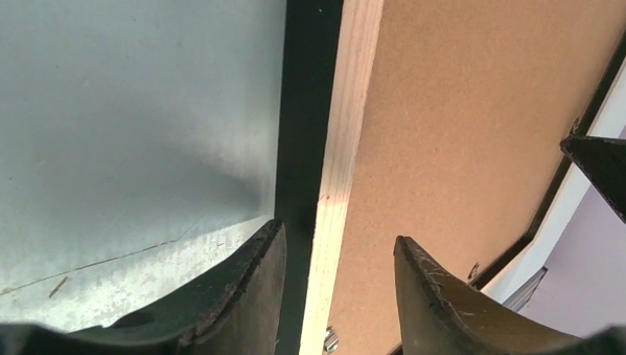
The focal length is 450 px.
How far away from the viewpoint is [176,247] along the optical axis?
0.133 meters

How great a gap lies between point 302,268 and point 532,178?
292mm

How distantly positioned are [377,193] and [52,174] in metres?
0.126

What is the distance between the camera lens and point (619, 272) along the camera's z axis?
0.713m

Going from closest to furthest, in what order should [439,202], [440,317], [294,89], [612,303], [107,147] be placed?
[440,317] < [107,147] < [294,89] < [439,202] < [612,303]

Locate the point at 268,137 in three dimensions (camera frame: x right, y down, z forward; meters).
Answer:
(-0.013, -0.012, 0.137)

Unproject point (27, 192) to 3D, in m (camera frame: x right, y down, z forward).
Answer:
(-0.059, 0.003, 0.097)

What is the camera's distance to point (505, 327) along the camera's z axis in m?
0.071

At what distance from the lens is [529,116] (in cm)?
29.3

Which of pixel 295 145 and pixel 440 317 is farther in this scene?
pixel 295 145

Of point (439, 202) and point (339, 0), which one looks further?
point (439, 202)

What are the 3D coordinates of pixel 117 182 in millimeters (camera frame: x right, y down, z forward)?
(-46, 1, 110)

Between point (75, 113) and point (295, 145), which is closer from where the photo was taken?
point (75, 113)

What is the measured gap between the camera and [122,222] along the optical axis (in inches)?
4.59

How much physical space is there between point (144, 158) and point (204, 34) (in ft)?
0.108

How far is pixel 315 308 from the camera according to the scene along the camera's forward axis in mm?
173

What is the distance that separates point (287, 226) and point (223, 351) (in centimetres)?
8.4

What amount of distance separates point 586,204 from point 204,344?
2.697 ft

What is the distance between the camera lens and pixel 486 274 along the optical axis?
411 mm

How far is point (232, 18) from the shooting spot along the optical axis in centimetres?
10.9

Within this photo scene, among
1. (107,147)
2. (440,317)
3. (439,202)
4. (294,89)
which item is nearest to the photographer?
(440,317)

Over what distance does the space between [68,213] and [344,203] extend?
3.31 inches

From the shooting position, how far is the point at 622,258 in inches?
27.77
